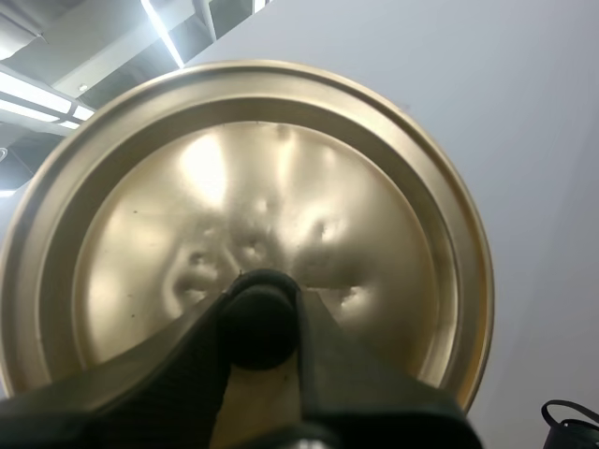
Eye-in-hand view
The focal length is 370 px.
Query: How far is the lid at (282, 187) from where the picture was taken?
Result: Approximately 16.4cm.
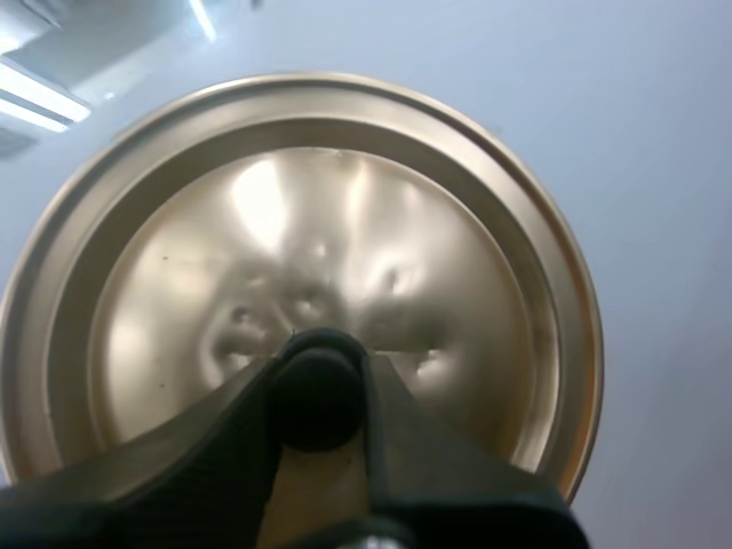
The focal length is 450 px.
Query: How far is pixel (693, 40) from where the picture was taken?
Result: Approximately 40.3cm.
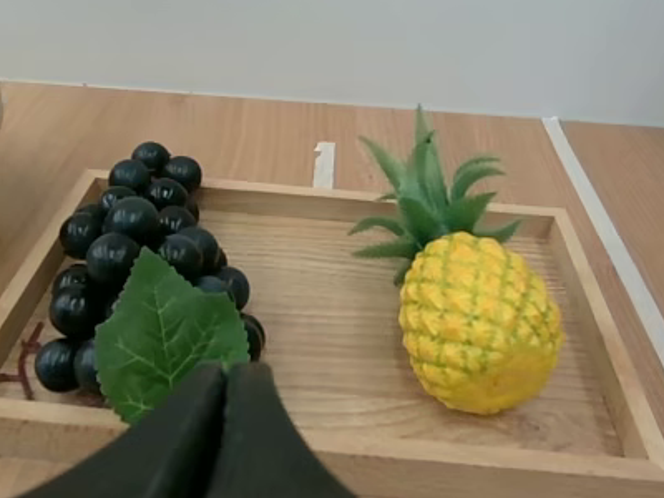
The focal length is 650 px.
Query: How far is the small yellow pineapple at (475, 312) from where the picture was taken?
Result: Approximately 22.7cm.
